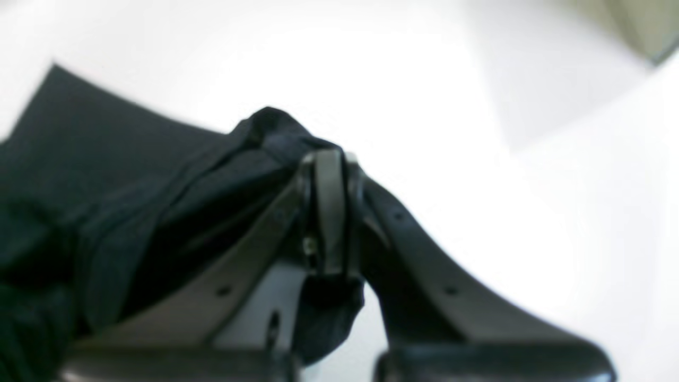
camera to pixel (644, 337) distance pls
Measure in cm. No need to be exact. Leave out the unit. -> 19
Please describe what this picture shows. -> A black gripper is positioned at a piece of dark, crumpled fabric lying on a plain white surface.
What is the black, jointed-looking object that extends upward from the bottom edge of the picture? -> It is a gripper.
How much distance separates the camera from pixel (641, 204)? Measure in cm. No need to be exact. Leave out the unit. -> 22
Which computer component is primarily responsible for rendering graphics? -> The graphics processing unit (GPU).
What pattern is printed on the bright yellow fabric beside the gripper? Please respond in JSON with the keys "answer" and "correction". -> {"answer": null, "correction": "The fabric beside the gripper is dark, not bright yellow, and no printed pattern is visible on it."}
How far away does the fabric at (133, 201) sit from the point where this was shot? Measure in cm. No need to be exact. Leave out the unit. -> 20
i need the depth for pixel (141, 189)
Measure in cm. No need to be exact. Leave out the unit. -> 21
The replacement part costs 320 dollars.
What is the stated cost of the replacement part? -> The replacement part costs 320 dollars.
